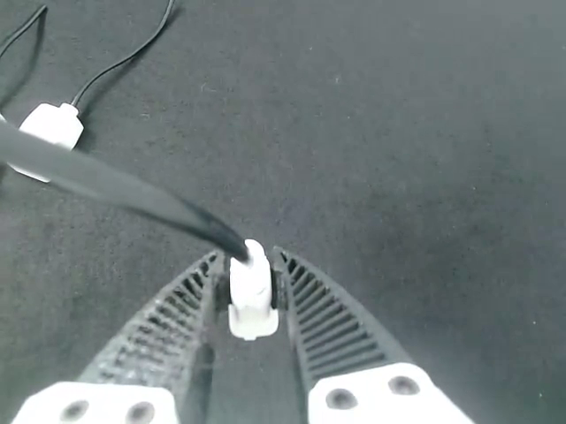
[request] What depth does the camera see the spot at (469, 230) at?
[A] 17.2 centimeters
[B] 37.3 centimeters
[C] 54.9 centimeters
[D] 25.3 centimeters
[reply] D
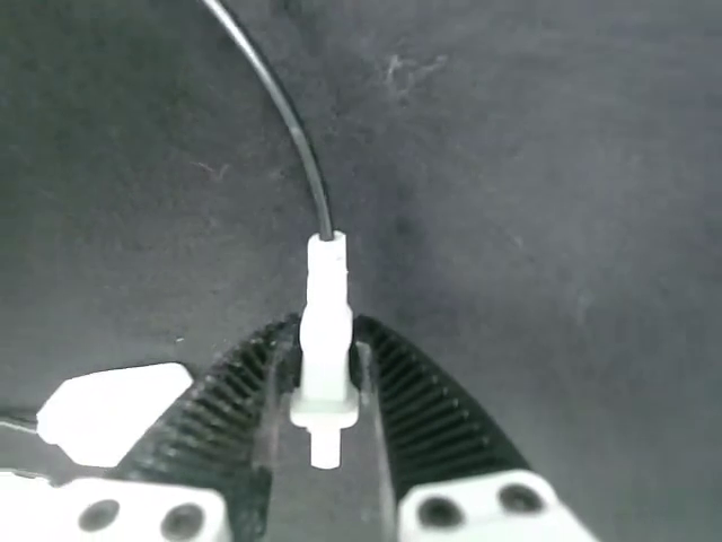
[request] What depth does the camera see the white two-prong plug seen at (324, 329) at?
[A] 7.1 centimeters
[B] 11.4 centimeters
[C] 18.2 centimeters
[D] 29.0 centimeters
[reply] B
